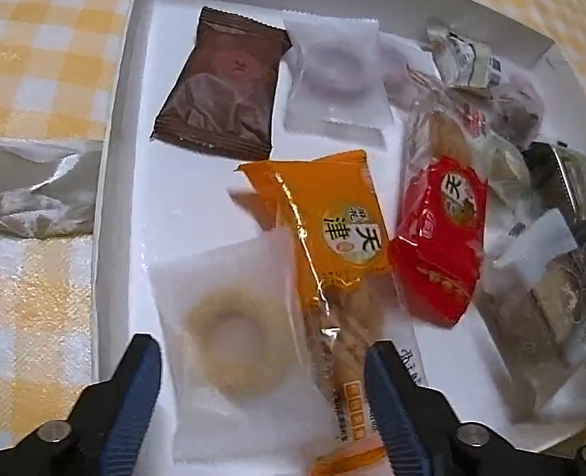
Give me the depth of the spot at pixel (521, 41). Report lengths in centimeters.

approx. 27.8 cm

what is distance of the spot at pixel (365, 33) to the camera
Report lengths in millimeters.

approx. 247 mm

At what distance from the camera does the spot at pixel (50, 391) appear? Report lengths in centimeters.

approx. 15.2 cm

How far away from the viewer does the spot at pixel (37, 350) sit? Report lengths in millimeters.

approx. 156 mm

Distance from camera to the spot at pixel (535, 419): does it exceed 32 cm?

nope

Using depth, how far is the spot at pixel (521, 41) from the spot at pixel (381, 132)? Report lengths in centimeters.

approx. 16.0 cm

